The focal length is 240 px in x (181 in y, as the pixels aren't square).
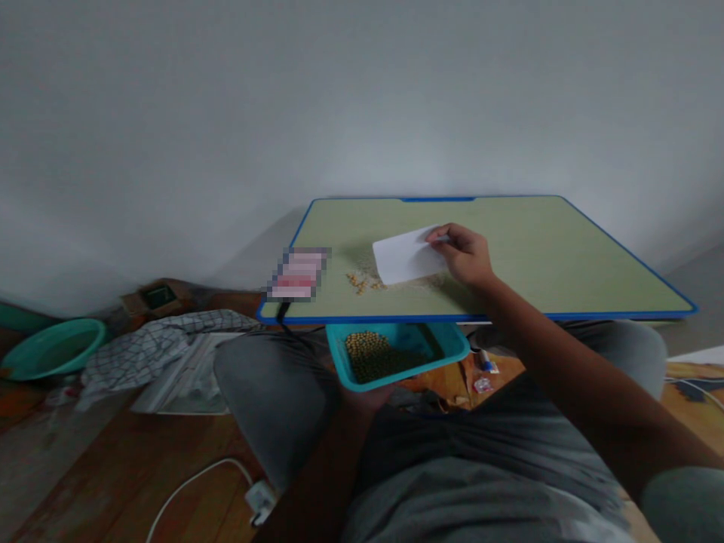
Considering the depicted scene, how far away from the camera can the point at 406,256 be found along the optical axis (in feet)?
1.18

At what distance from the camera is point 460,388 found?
812mm

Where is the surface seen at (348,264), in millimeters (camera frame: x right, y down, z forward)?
(-21, -16, 421)

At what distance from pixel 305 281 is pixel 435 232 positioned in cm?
21.9

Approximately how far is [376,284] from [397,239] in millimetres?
100

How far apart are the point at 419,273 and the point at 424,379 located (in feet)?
2.41

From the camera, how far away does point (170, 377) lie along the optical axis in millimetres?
862

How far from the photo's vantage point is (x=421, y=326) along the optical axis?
44.4 centimetres

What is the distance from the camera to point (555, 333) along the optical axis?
0.811ft

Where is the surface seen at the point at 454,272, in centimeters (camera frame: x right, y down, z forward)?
(12.3, 0.2, 30.0)

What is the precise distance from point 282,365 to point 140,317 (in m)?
0.95

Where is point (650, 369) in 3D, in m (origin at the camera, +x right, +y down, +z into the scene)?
(0.448, 0.204, 0.314)

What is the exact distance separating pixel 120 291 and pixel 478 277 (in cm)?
141.5

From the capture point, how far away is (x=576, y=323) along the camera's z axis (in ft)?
1.37

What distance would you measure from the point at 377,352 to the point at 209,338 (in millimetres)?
802

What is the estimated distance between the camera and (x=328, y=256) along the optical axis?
0.45m

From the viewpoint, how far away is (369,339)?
1.408 feet

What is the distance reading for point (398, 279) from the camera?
14.61 inches
